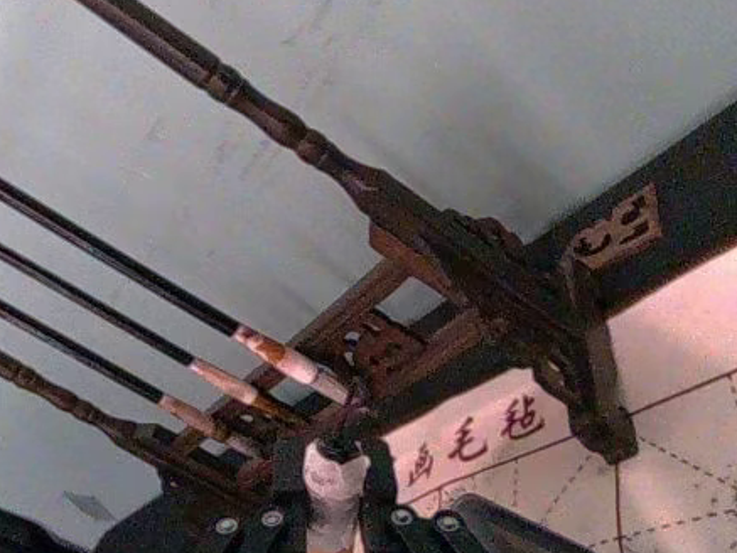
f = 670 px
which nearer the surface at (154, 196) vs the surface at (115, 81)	surface at (115, 81)
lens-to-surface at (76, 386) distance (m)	0.625
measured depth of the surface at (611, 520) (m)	0.258
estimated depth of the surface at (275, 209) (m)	0.425
